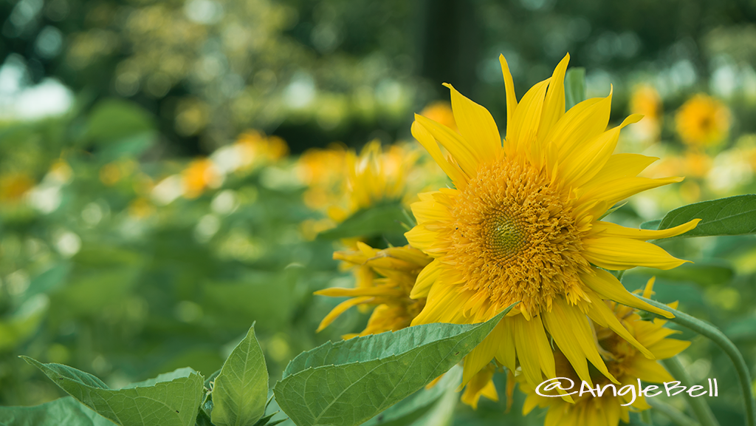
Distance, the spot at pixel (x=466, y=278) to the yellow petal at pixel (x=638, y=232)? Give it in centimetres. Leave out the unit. 8.2
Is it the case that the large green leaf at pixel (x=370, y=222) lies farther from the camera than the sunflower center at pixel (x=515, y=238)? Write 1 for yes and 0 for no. 1
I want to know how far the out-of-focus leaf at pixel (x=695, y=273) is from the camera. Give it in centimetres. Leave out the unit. 53.9
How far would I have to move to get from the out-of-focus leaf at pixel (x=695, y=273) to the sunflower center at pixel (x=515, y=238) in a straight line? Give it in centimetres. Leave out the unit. 20.5
